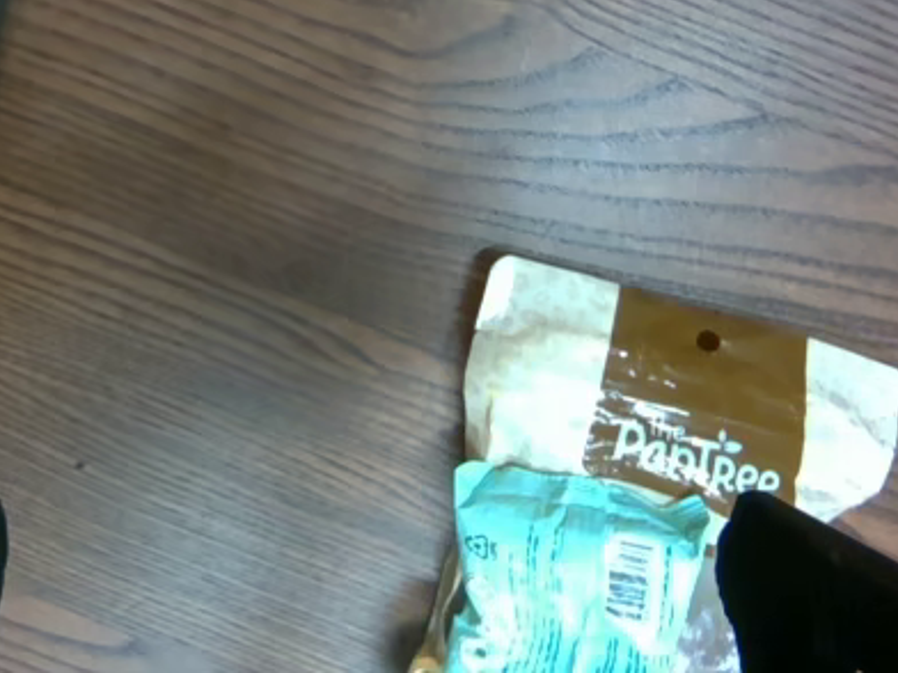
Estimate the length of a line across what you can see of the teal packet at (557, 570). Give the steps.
True size ≈ 7.4 cm
Edge pixels: (462, 567), (698, 576)
Size in the image = √((698 − 462)² + (576 − 567)²) = 236 px
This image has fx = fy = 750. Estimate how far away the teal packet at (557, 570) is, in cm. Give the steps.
Depth = focal length × true size / size in the image = 750 × 7.4 / 236 = 23.5 cm
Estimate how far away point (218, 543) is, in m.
0.30
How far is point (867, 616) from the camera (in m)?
0.07
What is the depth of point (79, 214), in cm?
27.7
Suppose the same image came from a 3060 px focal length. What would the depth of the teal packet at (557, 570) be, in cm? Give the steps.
Depth = focal length × true size / size in the image = 3060 × 7.4 / 236 = 95.9 cm
